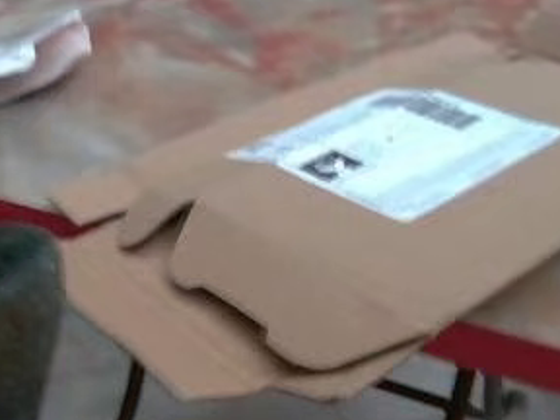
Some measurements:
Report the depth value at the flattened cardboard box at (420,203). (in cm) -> 28.7 cm.
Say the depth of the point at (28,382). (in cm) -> 8.4 cm.
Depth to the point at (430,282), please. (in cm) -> 24.9 cm.
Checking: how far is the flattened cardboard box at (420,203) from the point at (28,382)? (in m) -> 0.218 m.
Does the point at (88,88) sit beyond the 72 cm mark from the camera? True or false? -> False.
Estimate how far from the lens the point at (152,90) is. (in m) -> 0.403 m.
